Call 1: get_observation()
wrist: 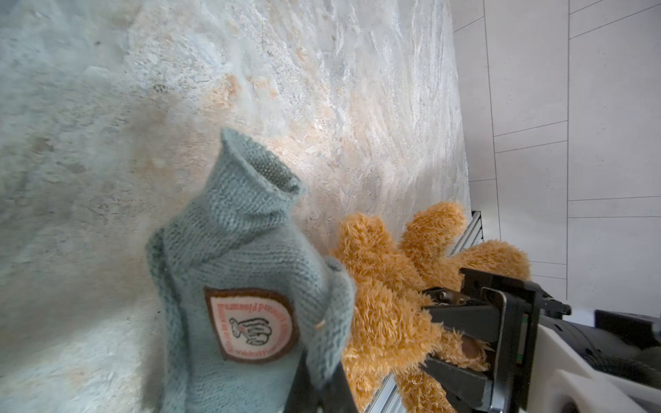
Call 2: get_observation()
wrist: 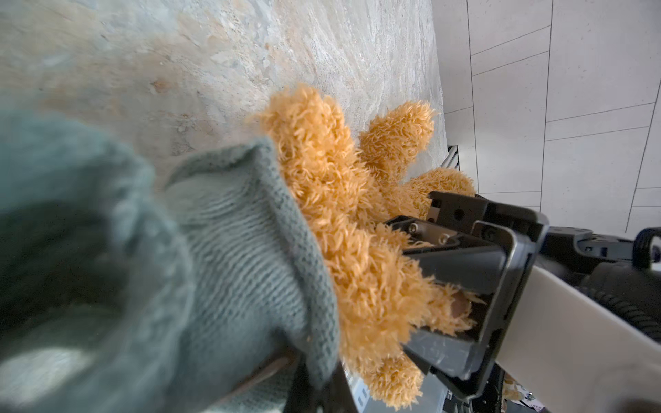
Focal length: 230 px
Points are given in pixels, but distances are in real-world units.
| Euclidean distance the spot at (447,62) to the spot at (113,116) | 25 inches |
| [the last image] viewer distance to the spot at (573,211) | 21 inches |
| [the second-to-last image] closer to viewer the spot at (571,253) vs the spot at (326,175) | the spot at (326,175) |
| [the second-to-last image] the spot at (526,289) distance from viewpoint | 6 inches |
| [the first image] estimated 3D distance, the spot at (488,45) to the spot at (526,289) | 23 inches |
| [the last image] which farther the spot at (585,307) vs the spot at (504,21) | the spot at (504,21) |
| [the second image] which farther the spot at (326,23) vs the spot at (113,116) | the spot at (326,23) |
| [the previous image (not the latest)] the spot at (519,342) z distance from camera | 6 inches |
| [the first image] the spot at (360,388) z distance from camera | 6 inches |
